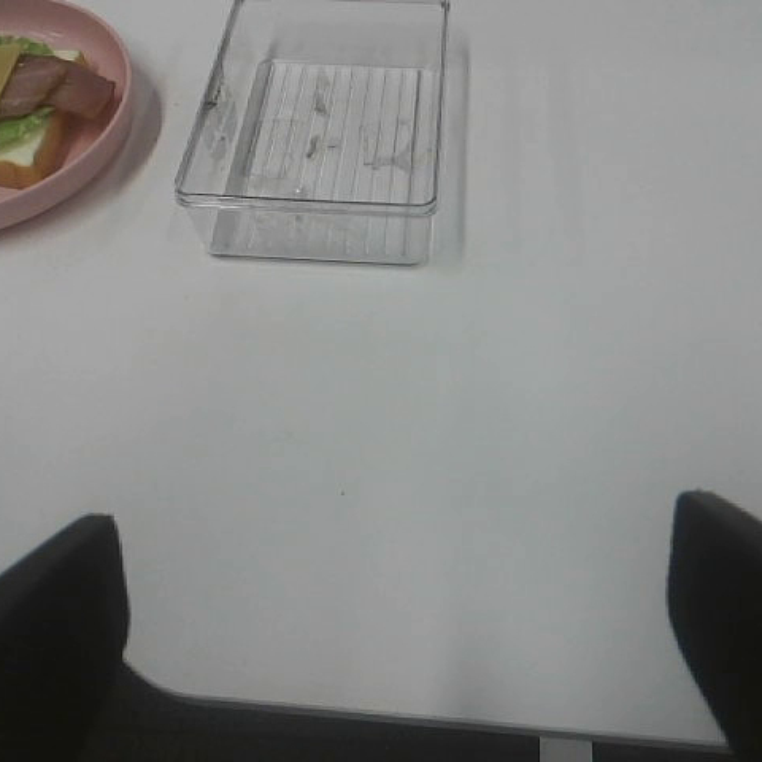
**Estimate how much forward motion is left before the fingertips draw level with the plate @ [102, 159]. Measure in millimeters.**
362

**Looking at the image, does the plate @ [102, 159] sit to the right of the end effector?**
no

